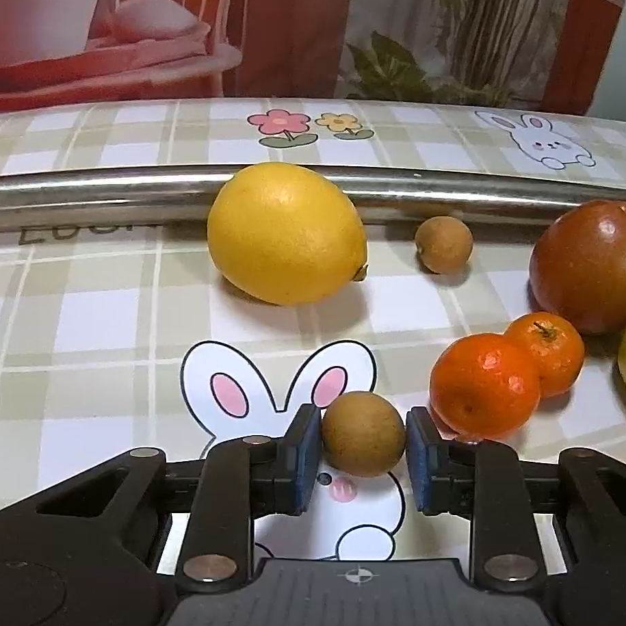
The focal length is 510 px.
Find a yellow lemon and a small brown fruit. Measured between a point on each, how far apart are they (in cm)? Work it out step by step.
Yellow lemon: at (284, 232), depth ≈ 17.7 cm
Small brown fruit: at (444, 239), depth ≈ 22.4 cm
Offset in the image plane ≈ 6.4 cm
Depth offset = 22.4 - 17.7 = 4.7 cm
Straight-line distance = √(offset in the image plane² + depth offset²) = √(6.4² + 4.7²) = 7.9 cm
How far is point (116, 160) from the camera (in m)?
0.26
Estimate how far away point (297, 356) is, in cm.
19.1
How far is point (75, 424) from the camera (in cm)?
15.3
